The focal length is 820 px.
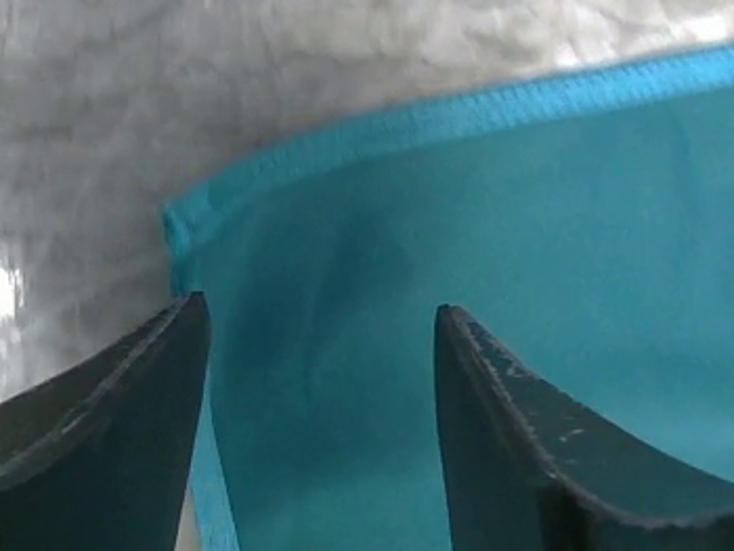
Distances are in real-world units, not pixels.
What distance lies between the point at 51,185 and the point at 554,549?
120 millimetres

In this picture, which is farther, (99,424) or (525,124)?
(525,124)

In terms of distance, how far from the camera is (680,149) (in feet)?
0.620

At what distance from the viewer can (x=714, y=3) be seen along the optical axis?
0.583 feet

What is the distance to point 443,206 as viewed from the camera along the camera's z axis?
177 mm

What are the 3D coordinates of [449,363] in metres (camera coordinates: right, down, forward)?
(0.012, 0.013, 0.124)

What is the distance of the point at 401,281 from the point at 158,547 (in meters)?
0.082

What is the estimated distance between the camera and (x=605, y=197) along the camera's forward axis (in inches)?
7.39

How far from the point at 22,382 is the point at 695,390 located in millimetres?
165

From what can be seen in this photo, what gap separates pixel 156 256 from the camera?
6.37 inches

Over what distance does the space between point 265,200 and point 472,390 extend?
0.248ft

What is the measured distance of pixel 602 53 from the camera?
6.86 inches

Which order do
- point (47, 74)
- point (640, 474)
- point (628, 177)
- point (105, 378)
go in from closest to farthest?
point (640, 474) → point (105, 378) → point (47, 74) → point (628, 177)

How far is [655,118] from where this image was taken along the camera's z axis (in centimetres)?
18.4

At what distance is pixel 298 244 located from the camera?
0.170 metres

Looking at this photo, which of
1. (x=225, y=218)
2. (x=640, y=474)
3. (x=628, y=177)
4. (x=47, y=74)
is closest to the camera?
(x=640, y=474)

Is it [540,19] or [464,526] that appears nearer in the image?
[464,526]

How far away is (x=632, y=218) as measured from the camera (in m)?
0.192

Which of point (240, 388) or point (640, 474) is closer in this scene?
point (640, 474)

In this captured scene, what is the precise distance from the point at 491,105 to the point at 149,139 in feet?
0.230

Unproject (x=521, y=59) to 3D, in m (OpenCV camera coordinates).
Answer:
(0.032, -0.045, 0.169)

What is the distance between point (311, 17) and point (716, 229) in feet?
0.371

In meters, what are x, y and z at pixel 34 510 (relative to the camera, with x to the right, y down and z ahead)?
(-0.029, 0.020, 0.072)
